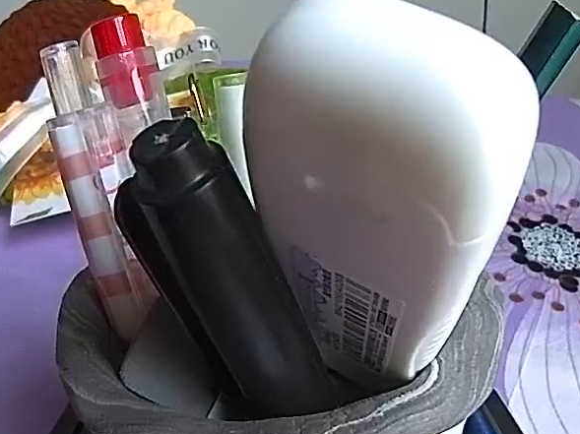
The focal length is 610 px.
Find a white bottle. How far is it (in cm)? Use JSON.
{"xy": [381, 155], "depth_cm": 5.1}
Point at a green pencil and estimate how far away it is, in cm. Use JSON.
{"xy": [554, 38], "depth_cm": 7.7}
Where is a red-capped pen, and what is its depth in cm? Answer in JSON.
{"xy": [122, 57], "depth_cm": 8.8}
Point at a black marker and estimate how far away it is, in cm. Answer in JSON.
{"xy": [216, 265], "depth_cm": 6.5}
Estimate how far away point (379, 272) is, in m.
0.06
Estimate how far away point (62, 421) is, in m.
0.10
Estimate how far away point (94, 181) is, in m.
0.09
